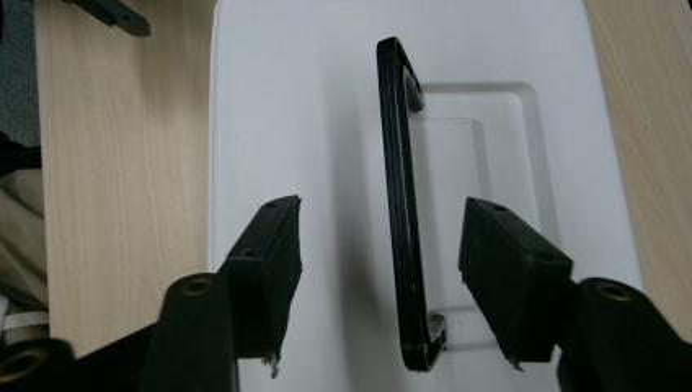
1. Tell me if pixel (500, 365) is beyond 30 cm from the camera.
No
2. Straight-line distance, pixel (475, 67) to pixel (642, 164)?
Approximately 26.0 cm
3. Say the depth of pixel (475, 67).
Approximately 15.7 cm
4. whats closer to the camera pixel (412, 115) or pixel (516, 334)
Pixel (516, 334)
5. Depth to pixel (243, 93), please.
Approximately 15.1 cm
6. Which one is less deep in the scene, pixel (327, 193) or pixel (642, 164)?
Pixel (327, 193)
7. What's the spatial distance between pixel (500, 365) and pixel (243, 93)?
Approximately 15.0 cm
